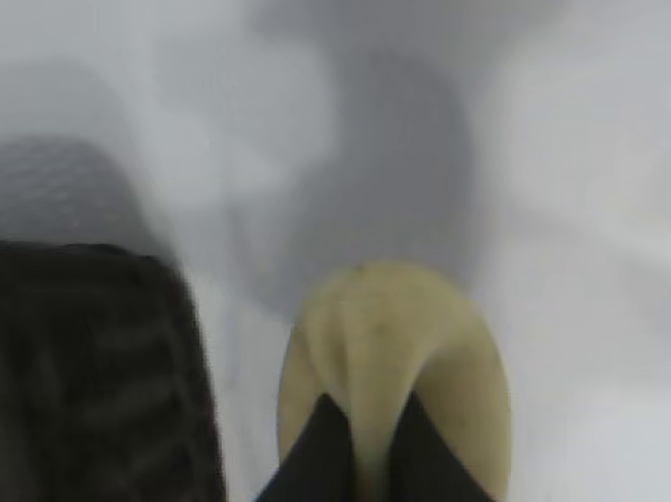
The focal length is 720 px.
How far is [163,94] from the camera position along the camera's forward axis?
25.1 cm

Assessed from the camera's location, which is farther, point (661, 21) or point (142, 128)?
point (142, 128)

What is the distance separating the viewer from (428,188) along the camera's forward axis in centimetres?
20.7

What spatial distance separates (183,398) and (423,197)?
10.8 cm

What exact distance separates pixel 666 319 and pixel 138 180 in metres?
0.179

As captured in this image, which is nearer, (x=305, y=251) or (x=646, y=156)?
(x=646, y=156)

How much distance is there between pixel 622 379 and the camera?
186 millimetres

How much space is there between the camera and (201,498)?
248mm

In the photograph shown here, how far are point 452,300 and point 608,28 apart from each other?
82 millimetres

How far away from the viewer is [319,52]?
0.722ft

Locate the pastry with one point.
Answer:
(390, 341)

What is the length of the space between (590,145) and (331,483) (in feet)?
0.425

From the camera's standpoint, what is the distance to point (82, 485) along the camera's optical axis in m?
0.203

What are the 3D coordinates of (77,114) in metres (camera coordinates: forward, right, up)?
(0.271, -0.095, 0.051)

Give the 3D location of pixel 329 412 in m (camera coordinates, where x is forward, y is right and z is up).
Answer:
(0.108, -0.001, -0.024)

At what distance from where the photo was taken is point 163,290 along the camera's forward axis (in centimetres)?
24.8

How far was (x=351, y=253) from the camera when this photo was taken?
222 millimetres
